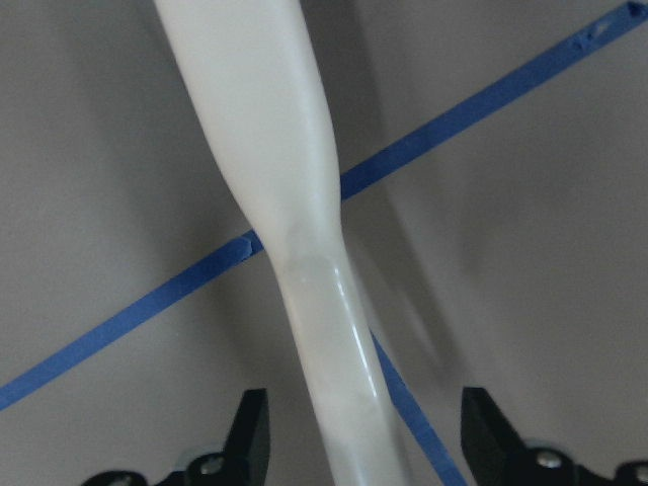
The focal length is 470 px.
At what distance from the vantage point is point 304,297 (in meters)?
0.142

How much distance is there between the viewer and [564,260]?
199 millimetres

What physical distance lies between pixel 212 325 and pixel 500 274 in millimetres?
129

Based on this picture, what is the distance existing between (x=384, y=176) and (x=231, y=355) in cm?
10.7

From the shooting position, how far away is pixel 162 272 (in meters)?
0.207

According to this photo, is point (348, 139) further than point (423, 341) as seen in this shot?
No

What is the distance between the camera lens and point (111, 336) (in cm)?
21.7

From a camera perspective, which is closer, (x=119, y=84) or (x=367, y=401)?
(x=367, y=401)

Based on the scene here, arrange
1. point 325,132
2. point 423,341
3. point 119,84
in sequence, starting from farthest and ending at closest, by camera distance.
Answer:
1. point 423,341
2. point 119,84
3. point 325,132

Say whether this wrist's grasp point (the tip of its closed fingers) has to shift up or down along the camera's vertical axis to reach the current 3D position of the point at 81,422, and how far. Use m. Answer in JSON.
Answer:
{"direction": "down", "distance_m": 0.030}

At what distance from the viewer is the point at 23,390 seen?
0.742 ft

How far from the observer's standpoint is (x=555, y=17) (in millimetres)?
174

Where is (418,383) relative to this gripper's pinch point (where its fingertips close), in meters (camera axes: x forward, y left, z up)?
(0.056, -0.030, -0.006)

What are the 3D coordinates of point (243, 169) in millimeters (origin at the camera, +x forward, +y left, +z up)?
(138, 24, 22)

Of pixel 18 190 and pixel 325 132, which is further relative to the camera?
pixel 18 190

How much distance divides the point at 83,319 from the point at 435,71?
187 mm

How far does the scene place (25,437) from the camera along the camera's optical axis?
0.234m

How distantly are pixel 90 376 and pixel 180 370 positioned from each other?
0.144 feet

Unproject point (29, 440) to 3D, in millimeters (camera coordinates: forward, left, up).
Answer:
(234, 149, -98)

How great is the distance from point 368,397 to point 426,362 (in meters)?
0.080

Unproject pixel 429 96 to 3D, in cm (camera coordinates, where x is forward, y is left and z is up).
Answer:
(18.4, -4.0, 5.8)

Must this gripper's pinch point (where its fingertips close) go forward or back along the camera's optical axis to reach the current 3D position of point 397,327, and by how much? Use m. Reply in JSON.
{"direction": "forward", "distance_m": 0.049}

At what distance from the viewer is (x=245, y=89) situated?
0.432 ft

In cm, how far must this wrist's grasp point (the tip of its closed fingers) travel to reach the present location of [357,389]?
2.4

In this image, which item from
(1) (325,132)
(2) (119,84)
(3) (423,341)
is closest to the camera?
(1) (325,132)

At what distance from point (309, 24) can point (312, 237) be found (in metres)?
0.090

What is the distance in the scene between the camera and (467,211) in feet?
0.639
